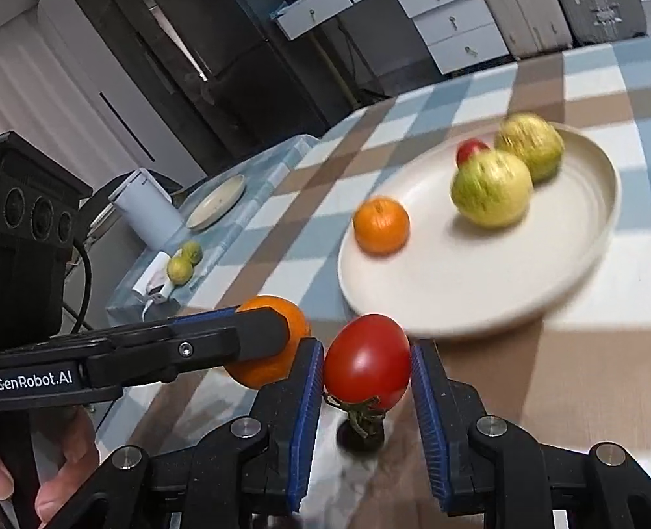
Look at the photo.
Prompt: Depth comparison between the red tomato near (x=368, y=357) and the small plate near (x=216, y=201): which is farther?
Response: Looks like the small plate.

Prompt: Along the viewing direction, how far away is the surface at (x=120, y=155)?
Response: It's 322.5 centimetres away.

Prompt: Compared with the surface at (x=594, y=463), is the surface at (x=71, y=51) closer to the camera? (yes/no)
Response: no

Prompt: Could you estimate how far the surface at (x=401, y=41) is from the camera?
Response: I'd say 201.3 centimetres.

